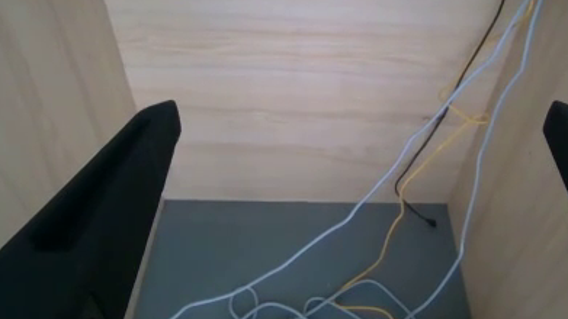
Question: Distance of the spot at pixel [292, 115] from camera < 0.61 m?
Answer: No

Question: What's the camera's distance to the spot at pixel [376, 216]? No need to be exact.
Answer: 1.25 m

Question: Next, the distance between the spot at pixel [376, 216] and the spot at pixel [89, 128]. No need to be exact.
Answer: 0.72 m

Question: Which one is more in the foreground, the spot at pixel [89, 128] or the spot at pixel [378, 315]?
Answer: The spot at pixel [89, 128]

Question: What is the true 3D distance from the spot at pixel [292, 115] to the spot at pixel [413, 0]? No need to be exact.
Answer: 0.36 m

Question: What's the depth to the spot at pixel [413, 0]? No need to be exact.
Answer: 0.84 m

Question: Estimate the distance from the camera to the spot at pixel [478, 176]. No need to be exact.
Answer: 1.06 m

